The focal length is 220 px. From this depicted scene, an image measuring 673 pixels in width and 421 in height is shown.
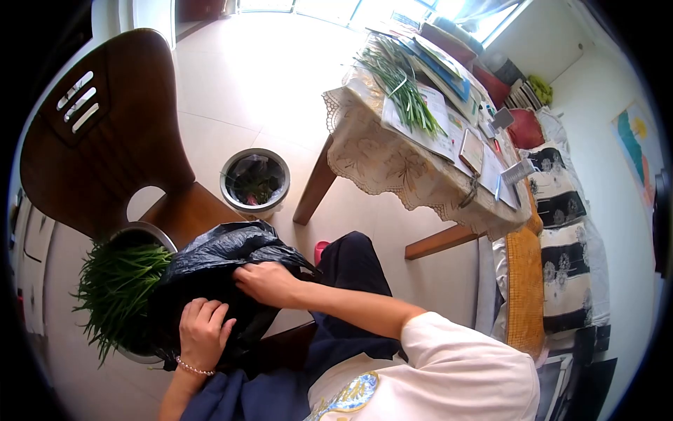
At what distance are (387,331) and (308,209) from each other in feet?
2.070

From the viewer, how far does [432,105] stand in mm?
454

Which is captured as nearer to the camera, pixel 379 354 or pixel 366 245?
pixel 379 354

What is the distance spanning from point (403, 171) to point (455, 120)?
0.261m

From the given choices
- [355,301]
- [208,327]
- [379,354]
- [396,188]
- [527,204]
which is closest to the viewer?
[208,327]

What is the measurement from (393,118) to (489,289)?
1240 millimetres

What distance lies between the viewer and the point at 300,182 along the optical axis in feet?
3.756

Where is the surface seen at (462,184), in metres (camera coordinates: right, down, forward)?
(0.261, -0.084, 0.405)

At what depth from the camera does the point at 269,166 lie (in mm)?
844

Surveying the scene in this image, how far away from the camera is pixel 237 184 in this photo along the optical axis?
2.691ft

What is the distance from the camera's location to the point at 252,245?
0.357 metres

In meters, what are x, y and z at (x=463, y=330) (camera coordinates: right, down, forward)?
(0.142, 0.124, 0.198)

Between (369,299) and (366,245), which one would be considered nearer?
(369,299)

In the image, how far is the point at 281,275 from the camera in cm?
32.4

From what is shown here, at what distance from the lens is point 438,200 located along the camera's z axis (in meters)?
0.460

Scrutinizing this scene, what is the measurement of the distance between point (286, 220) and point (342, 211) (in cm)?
29.2

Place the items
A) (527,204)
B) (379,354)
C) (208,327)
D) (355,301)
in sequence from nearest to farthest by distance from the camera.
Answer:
1. (208,327)
2. (355,301)
3. (379,354)
4. (527,204)

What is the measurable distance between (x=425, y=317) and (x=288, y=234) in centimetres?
83.4

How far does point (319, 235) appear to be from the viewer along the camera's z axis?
40.76 inches

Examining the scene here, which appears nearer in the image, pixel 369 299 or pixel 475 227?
pixel 369 299

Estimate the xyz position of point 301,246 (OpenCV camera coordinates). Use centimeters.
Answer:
(-18.5, 10.7, 101.7)

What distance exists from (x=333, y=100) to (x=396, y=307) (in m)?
0.418

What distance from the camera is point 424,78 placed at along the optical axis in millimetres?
516
